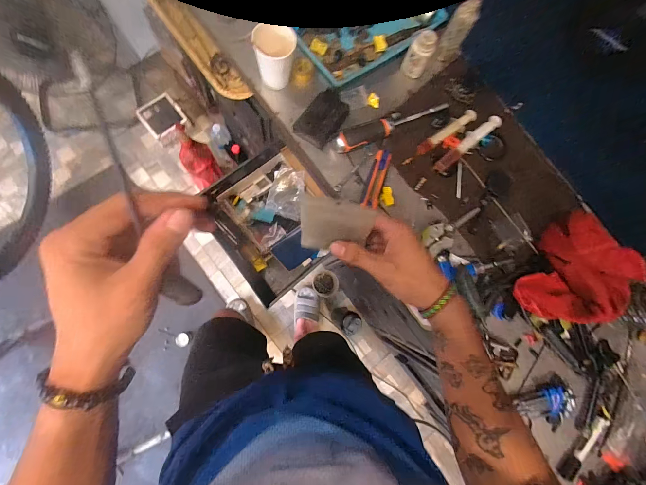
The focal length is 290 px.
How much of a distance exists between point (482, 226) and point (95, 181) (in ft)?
5.52

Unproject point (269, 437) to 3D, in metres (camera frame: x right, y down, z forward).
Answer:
(-0.057, 0.205, 0.309)

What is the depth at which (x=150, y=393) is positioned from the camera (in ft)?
4.12

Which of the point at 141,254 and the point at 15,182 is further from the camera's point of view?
the point at 15,182

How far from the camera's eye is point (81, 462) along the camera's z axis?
0.23 meters

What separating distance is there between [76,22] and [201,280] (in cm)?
114.4

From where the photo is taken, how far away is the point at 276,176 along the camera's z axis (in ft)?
2.55

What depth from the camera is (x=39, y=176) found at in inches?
47.81

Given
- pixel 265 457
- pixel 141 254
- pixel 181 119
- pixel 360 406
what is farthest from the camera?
pixel 181 119

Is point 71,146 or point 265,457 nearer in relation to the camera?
point 265,457

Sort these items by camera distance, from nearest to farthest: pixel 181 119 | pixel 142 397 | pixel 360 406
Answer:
pixel 360 406 → pixel 142 397 → pixel 181 119

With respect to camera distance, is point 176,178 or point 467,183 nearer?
point 467,183

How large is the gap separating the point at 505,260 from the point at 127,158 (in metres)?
1.59

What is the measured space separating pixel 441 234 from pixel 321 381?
1.118ft

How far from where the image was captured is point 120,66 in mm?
1327

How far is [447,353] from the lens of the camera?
1.035ft

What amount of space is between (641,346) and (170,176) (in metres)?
1.73

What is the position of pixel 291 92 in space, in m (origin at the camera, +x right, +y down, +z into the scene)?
(-0.062, -0.291, 0.569)

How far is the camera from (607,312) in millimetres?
496

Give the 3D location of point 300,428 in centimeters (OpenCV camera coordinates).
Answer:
(-2.5, 20.7, 32.6)

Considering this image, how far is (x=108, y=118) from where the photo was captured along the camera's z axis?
56.11 inches

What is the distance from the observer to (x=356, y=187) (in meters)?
0.56

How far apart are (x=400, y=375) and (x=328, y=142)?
123.0 centimetres
